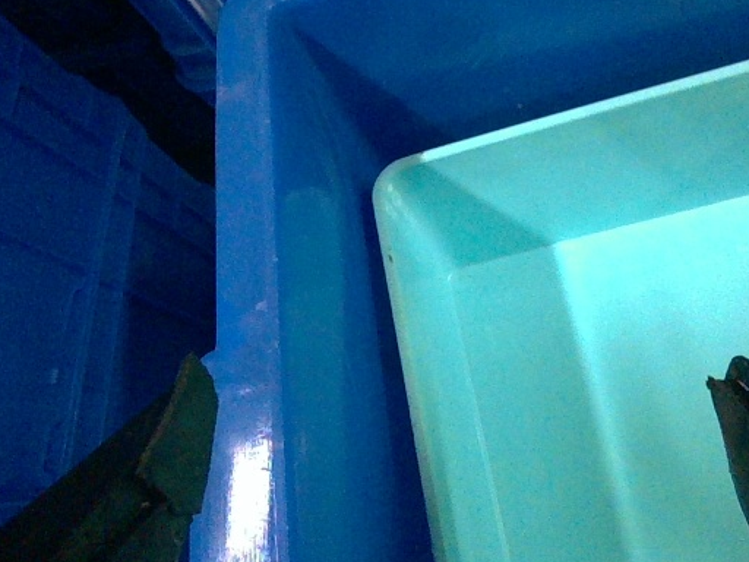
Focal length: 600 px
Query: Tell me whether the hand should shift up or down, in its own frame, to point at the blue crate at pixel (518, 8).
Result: Up
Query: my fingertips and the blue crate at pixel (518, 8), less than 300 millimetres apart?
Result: Yes
